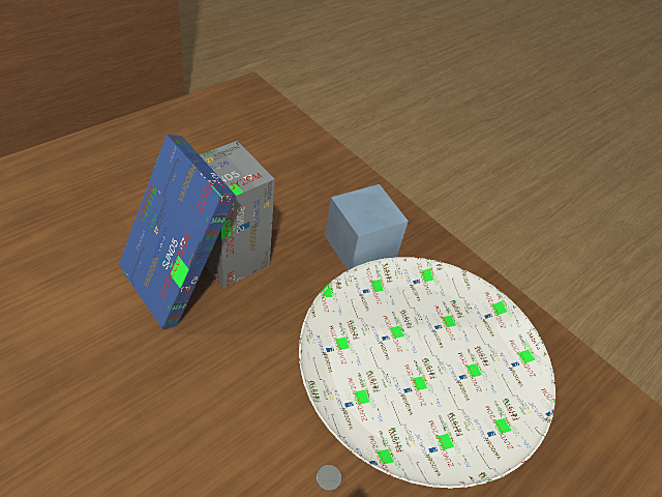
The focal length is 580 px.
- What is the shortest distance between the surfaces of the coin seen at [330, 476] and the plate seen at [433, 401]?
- 18 millimeters
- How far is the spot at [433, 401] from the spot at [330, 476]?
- 116 millimeters
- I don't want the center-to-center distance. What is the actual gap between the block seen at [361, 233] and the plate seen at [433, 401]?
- 4 millimeters
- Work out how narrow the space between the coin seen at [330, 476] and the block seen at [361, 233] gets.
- 203 millimeters
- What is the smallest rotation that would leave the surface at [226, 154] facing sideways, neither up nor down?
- 90°
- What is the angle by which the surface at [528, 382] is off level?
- 15°
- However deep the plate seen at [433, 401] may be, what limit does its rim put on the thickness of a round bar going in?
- 235 millimeters
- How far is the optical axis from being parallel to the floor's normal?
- 42°
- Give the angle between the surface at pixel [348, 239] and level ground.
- 90°
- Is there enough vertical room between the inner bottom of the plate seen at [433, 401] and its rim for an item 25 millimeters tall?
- no
